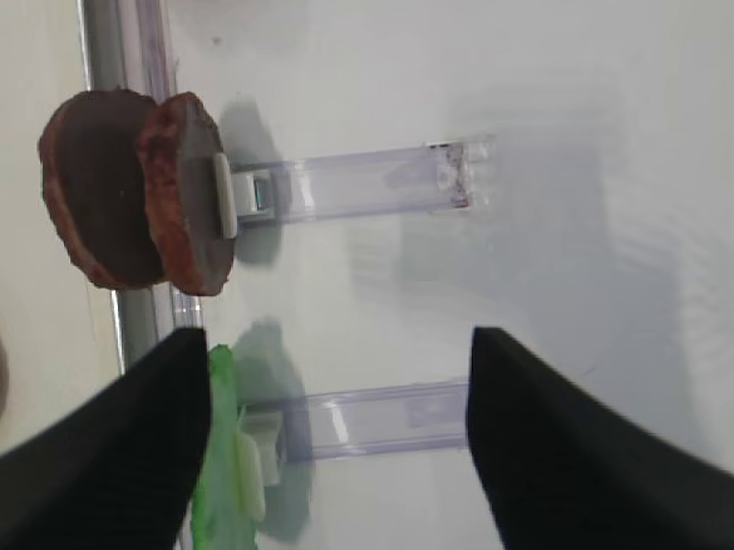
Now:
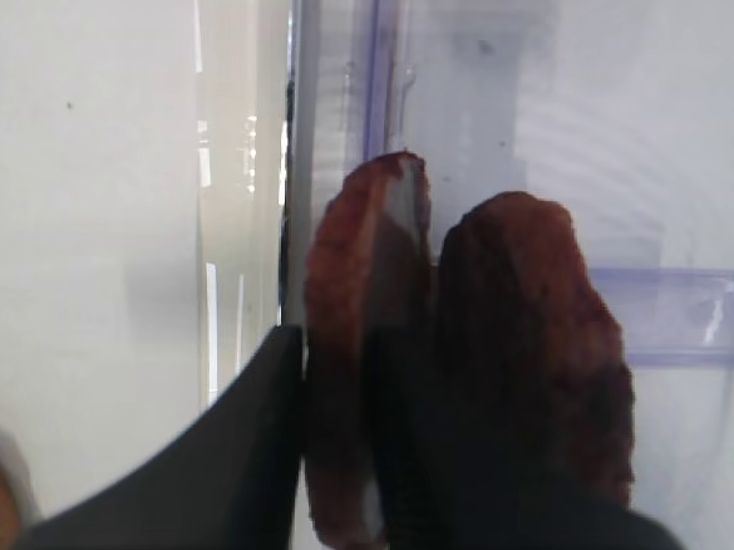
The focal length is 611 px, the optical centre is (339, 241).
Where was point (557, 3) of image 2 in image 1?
[250, 8]
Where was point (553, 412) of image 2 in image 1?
[143, 164]
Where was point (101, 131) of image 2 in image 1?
[16, 121]
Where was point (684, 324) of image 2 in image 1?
[381, 188]
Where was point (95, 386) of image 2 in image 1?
[28, 267]
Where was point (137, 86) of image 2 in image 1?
[31, 94]
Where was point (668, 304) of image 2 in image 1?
[366, 176]
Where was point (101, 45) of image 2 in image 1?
[12, 76]
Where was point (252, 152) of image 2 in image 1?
hidden
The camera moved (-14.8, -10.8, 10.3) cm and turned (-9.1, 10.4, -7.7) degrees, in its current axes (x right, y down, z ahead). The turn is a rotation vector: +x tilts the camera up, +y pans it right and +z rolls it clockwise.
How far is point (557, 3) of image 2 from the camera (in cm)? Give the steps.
In image 1: (250, 8)
Lens distortion: small
With the camera's turn undone = (250, 8) rotated by (9.1, -10.4, 7.7) degrees = (164, -144)
Shift in x = 164 − 557 = -393 px
Pixels from centre = 164 − 339 = -175 px
Depth = (focal length × move right − pixels from centre × move ahead) ÷ shift = (611 × (-14.8) − (-175) × 10.3) ÷ (-393) = (-9042.8 − (-1802.5)) ÷ (-393) = -7240.3 ÷ (-393) = 18.4 cm
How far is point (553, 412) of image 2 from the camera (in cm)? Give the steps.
In image 1: (143, 164)
Lens distortion: small
With the camera's turn undone = (143, 164) rotated by (9.1, -10.4, 7.7) degrees = (22, 15)
Shift in x = 22 − 553 = -531 px
Pixels from centre = 22 − 339 = -317 px
Depth = (focal length × move right − pixels from centre × move ahead) ÷ shift = (611 × (-14.8) − (-317) × 10.3) ÷ (-531) = (-9042.8 − (-3265.1)) ÷ (-531) = -5777.7 ÷ (-531) = 10.9 cm
